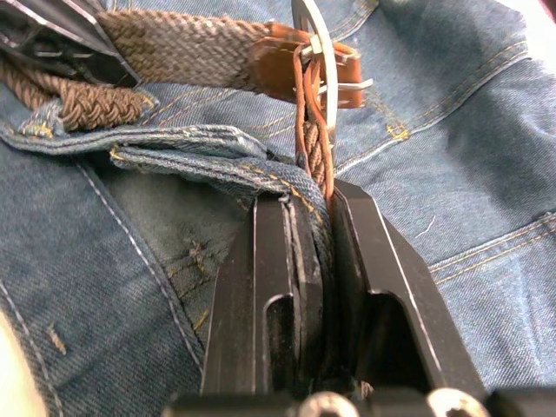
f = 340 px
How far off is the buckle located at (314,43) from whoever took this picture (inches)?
Roughly 3.7in from the viewpoint.
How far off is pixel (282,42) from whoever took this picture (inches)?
Roughly 4.0in from the viewpoint.
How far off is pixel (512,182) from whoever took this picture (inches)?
Roughly 8.0in from the viewpoint.
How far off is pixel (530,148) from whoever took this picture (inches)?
Roughly 7.9in from the viewpoint.
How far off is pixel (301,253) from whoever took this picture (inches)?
Roughly 2.6in from the viewpoint.
